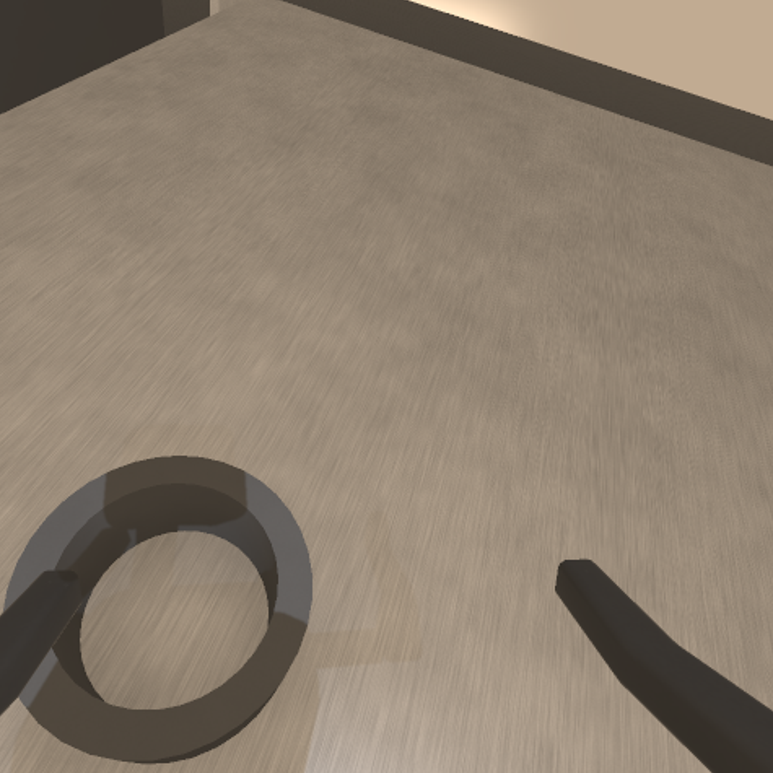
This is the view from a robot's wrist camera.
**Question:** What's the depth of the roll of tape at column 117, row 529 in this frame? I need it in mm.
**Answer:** From the lens, the roll of tape is about 202 millimeters away.

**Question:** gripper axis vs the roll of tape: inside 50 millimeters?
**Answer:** no

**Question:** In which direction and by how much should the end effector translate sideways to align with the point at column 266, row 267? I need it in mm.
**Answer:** The left/right gap between the gripper fingers and the point at column 266, row 267 measures 37 millimeters to the left.

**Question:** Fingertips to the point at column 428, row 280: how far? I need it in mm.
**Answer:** Straight-line range from the fingertips to the point at column 428, row 280: 310 millimeters.

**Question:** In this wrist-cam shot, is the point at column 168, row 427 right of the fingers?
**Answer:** no

